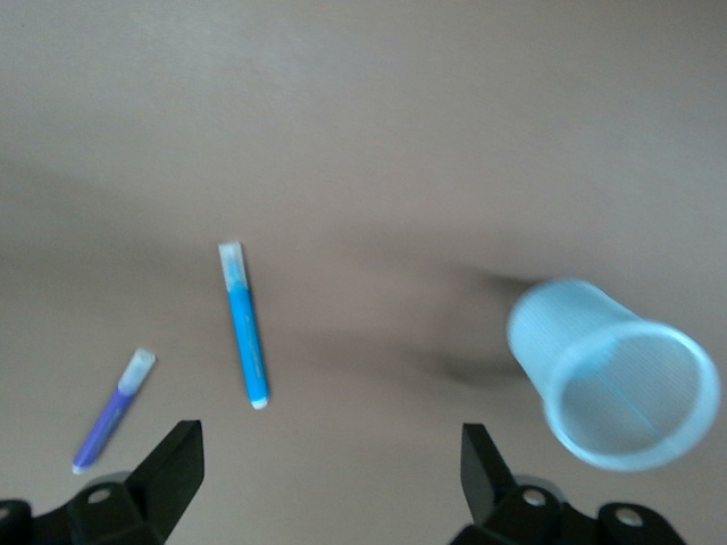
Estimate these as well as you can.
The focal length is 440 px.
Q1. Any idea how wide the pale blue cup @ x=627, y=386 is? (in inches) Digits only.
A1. 3.3

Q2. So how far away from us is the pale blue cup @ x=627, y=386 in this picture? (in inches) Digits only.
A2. 11.8

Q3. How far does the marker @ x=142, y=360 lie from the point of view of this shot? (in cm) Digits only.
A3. 34.7

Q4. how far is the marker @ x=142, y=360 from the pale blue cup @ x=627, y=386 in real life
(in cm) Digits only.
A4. 36.1

